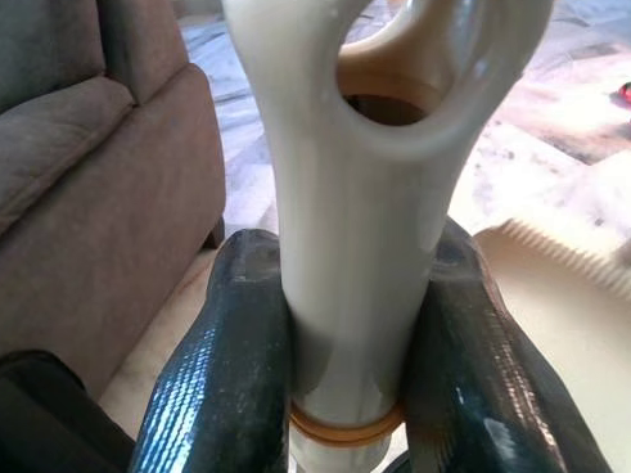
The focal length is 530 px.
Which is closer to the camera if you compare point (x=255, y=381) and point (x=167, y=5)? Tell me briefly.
Pretty sure it's point (x=255, y=381).
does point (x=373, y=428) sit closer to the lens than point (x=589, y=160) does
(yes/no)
yes
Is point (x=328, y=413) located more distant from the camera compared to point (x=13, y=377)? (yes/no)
no
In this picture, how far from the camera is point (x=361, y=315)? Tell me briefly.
I'd estimate 7.1 centimetres.
